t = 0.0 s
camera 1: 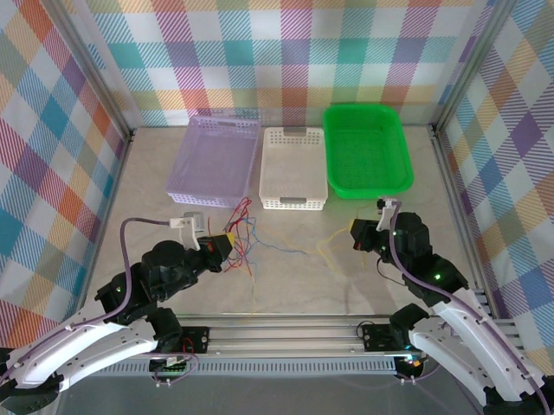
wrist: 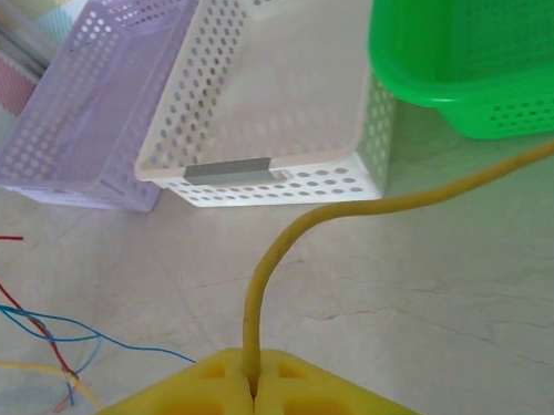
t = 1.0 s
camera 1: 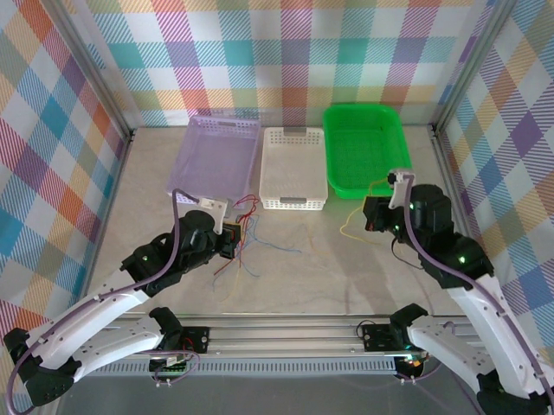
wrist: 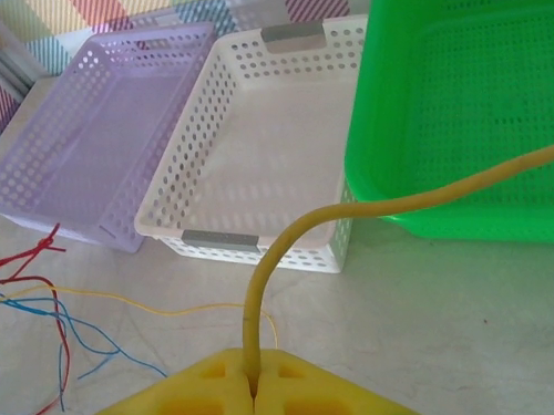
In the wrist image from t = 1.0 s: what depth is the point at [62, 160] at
Around 66.8 centimetres.
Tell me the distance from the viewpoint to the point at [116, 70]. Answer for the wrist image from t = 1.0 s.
The camera is 73.5 centimetres from the point at [116, 70].
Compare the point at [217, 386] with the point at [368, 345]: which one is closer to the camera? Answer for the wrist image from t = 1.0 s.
Closer: the point at [217, 386]
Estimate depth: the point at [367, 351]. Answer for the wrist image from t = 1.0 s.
I'd estimate 38.2 centimetres.
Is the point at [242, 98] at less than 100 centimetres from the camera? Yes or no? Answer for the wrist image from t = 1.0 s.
yes
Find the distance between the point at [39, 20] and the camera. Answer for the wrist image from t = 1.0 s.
Estimated at 73.8 centimetres.
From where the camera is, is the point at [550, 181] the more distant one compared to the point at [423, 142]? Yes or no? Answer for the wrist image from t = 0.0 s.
no
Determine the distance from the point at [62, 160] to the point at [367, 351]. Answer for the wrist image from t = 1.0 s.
It's about 54.5 centimetres.
